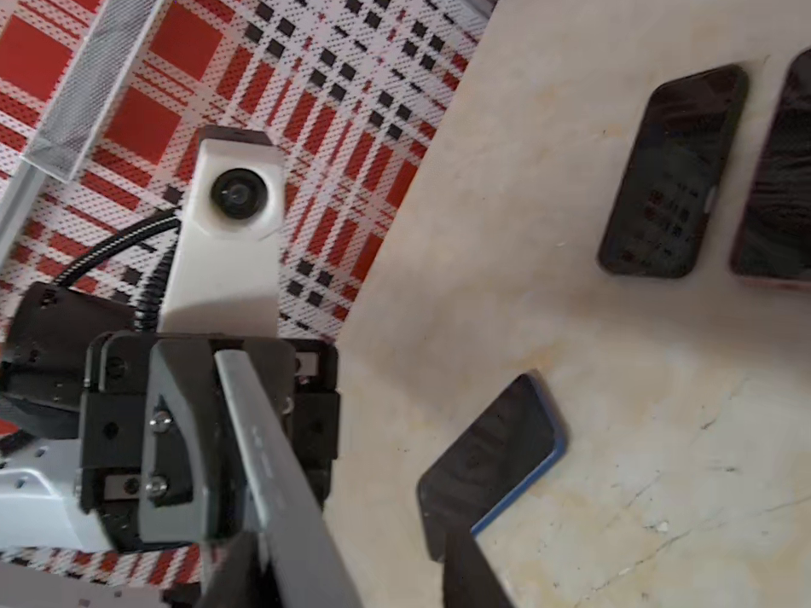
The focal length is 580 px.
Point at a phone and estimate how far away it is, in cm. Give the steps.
Position in the image: (690, 119)
Opposite edges: (641, 276), (702, 72)
Size in pixels = √((702 − 641)² + (276 − 72)²) = 213 px
Physical size ≈ 15.0 cm
Distance from the camera = focal length × physical size ÷ size in pixels = 580 × 15.0 ÷ 213 = 40.8 cm
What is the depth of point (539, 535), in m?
0.383
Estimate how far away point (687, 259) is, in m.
0.372
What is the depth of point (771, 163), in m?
0.348
